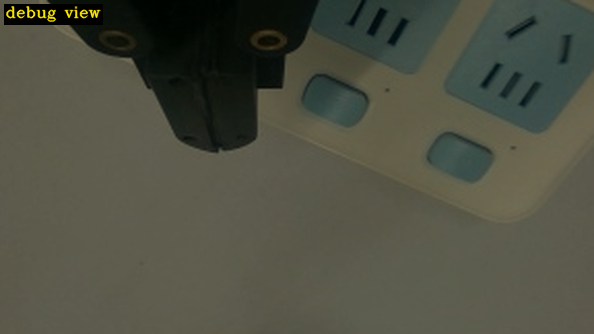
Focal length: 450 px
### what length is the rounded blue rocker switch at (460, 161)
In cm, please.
Roughly 2 cm.

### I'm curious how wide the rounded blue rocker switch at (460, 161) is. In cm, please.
Roughly 1 cm.

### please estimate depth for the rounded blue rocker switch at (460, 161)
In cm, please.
Roughly 14 cm.

